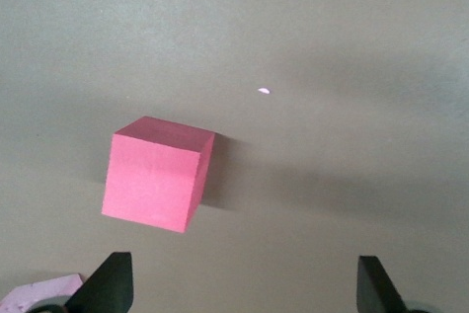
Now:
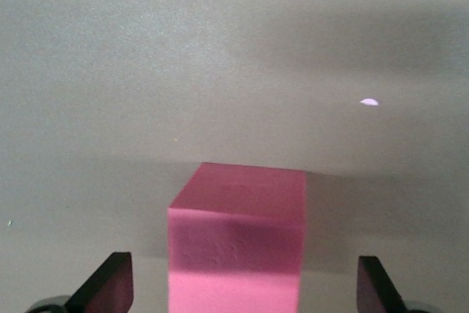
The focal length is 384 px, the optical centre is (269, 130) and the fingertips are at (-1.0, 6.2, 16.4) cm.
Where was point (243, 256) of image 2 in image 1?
[159, 174]
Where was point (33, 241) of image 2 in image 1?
[5, 158]
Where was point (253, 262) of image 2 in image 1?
[165, 179]
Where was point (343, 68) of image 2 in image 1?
[249, 65]
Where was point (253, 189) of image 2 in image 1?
[174, 135]
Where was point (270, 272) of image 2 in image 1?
[175, 187]
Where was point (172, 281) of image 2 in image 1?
[108, 184]
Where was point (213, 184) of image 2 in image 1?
[148, 127]
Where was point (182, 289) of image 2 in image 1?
[114, 191]
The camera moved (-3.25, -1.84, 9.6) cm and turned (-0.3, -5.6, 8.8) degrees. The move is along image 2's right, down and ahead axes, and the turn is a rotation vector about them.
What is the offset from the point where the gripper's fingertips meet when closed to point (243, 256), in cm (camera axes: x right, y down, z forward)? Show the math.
Same point in image 1: (159, 174)
Lens distortion: small
Without the rotation = (159, 174) rotated by (0.3, 5.6, -8.8) degrees = (206, 184)
Disparity in y = 184 - 256 = -72 px
Pixels from centre = 184 - 130 = 54 px
Depth = (focal length * move down - pixels from centre * move ahead) / disparity = (384 * (-1.84) - 54 * 9.6) / (-72) = (-706.56 - 518.4) / (-72) = -1224.96 / (-72) = 17.0 cm
Right of the camera = (x - centre x) * depth / focal length = (243 - 269) * 17.0 / 384 = -1.2 cm
Down from the camera = (y - centre y) * depth / focal length = (256 - 130) * 17.0 / 384 = 5.6 cm
Offset = (right, down, depth) - fingertips = (-1.2, 5.6, 17.0) - (-1.0, 6.2, 16.4) = (-0.2, -0.6, 0.6) cm
If I closed now, would that point be between the fingertips? maybe
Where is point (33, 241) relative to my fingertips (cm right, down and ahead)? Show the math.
Same point in image 1: (5, 158)
Lens distortion: small
Without the rotation = (5, 158) rotated by (0.3, 5.6, -8.8) degrees = (64, 189)
Disparity in y = 189 - 241 = -52 px
Pixels from centre = 189 - 130 = 59 px
Depth = (focal length * move down - pixels from centre * move ahead) / disparity = (384 * (-1.84) - 59 * 9.6) / (-52) = (-706.56 - 566.4) / (-52) = -1272.96 / (-52) = 24.5 cm
Right of the camera ~ -15.3 cm
Down from the camera ~ 7.1 cm
Offset = (right, down, depth) - fingertips = (-15.3, 7.1, 24.5) - (-1.0, 6.2, 16.4) = (-14.3, 0.9, 8.1) cm
If I closed now, would that point be between the fingertips? no
